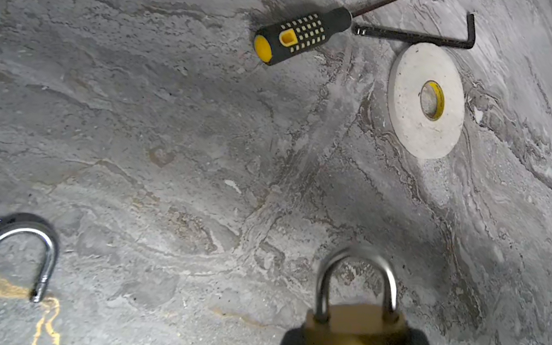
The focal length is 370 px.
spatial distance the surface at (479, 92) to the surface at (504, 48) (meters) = 0.095
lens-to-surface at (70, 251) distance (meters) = 0.238
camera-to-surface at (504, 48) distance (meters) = 0.452
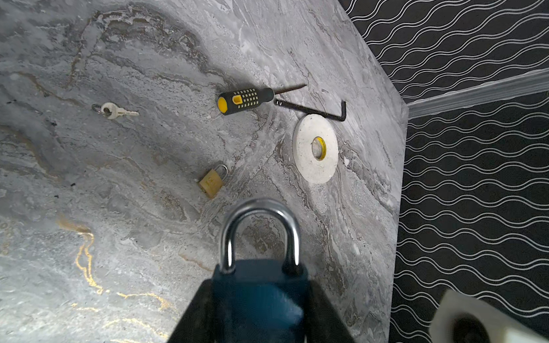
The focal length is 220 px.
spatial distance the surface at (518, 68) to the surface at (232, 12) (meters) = 0.721
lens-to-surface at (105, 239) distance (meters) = 0.201
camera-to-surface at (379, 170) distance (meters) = 0.586
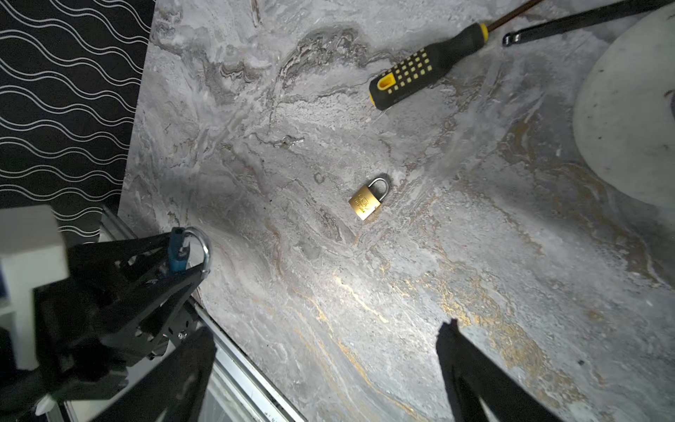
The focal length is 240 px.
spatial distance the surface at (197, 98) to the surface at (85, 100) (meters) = 0.288
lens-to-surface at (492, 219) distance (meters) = 0.188
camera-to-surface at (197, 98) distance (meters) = 0.382
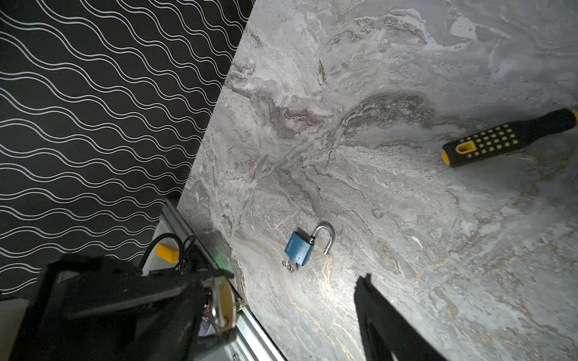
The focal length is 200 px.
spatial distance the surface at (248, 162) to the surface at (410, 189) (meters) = 0.293
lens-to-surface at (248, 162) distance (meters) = 0.429
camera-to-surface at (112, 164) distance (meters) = 0.488
